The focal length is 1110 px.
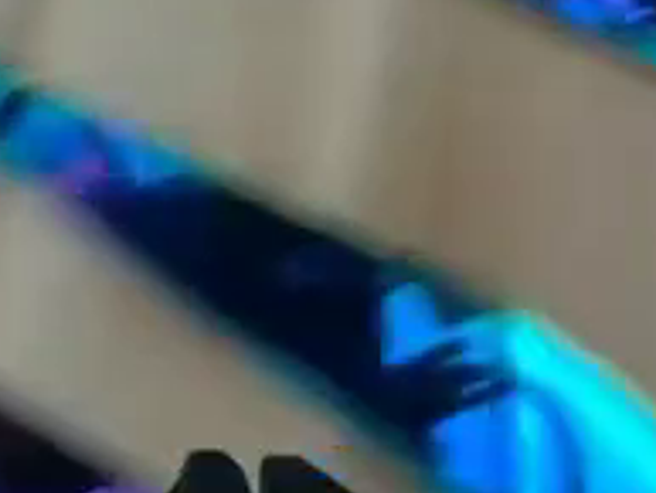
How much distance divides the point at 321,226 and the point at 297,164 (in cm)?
1.0

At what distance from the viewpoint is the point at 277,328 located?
12.9cm

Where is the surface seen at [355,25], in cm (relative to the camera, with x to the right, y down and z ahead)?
(0.3, -2.9, 14.8)

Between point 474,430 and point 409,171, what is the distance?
0.112 feet

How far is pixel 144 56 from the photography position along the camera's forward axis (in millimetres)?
154

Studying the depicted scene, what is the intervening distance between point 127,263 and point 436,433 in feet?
0.151

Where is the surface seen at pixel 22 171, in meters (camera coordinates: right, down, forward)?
(-0.043, -0.010, 0.149)

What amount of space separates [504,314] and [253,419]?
0.099ft

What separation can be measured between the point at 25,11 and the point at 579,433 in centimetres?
10.0

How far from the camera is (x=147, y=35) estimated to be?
0.155 metres

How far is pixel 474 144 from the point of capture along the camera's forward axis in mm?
137

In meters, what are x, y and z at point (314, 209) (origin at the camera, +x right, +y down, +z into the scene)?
(-0.002, -0.004, 0.138)

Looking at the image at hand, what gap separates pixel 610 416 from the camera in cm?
11.7

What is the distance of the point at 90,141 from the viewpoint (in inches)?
5.81

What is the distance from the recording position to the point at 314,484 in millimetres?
99

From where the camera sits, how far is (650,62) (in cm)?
13.7

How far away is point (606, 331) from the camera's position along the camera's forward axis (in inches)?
4.87

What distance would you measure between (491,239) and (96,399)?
0.050 meters
